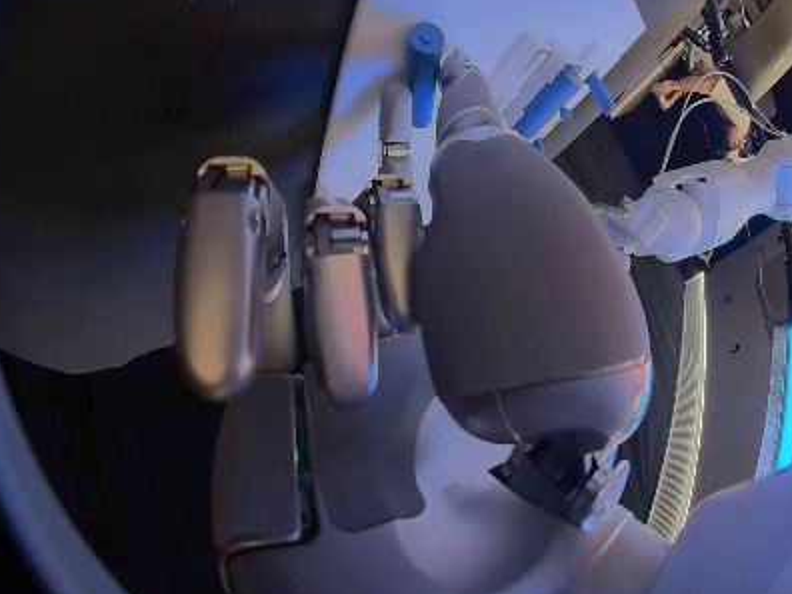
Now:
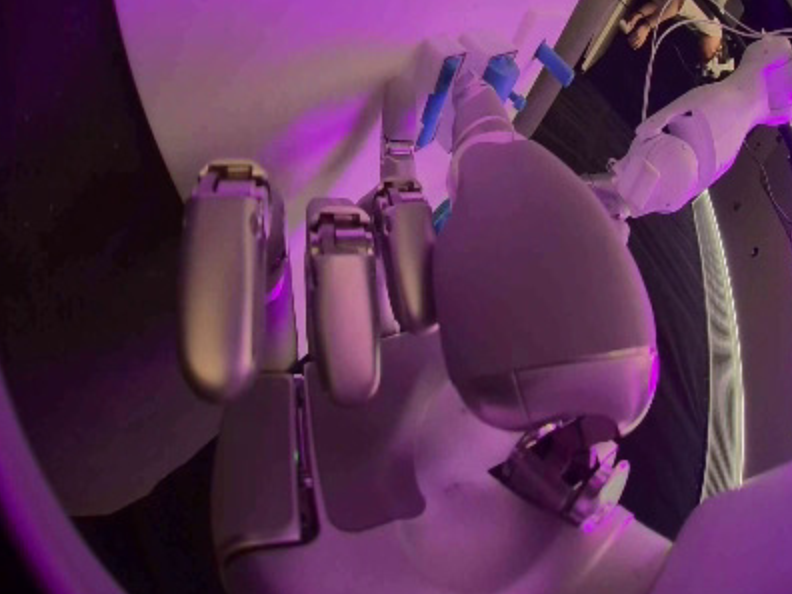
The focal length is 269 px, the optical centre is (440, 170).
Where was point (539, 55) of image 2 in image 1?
[589, 81]
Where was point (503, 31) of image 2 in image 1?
[571, 45]
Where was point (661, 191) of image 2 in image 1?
[665, 237]
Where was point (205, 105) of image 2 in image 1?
out of view
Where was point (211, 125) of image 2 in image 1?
[393, 10]
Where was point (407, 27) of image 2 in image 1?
[523, 12]
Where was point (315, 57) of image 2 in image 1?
[471, 2]
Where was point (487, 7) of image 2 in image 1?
[570, 22]
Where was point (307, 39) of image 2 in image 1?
out of view
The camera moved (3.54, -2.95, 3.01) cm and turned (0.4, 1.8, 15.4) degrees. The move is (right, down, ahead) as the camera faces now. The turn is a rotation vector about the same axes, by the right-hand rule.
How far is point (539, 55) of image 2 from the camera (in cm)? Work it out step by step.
Same point in image 1: (589, 81)
Lens distortion: too large to triangulate
Depth ~ 24.1 cm
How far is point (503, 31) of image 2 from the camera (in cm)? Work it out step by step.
Same point in image 1: (571, 45)
Lens distortion: too large to triangulate
Depth ~ 17.3 cm
